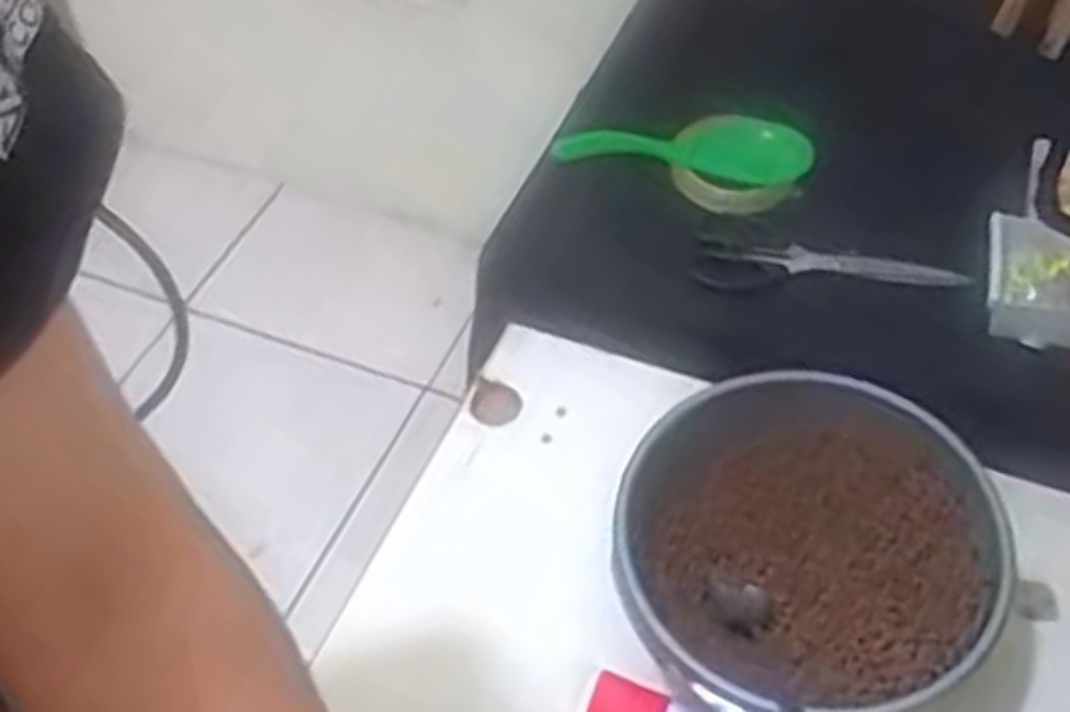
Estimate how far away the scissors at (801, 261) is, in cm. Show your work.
Edges: (695, 261), (971, 284)
Actual size parallel to the image plane ≈ 19.7 cm
Size in the image = √((971 − 695)² + (284 − 261)²) = 277 px
Focal length ≈ 1250 px
Depth = focal length × actual size / size in the image = 1250 × 19.7 / 277 = 88.9 cm
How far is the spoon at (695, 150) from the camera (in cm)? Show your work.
Edges: (556, 139), (807, 175)
Actual size parallel to the image plane ≈ 19.2 cm
Size in the image = √((807 − 556)² + (175 − 139)²) = 254 px
Depth = focal length × actual size / size in the image = 1250 × 19.2 / 254 = 94.5 cm
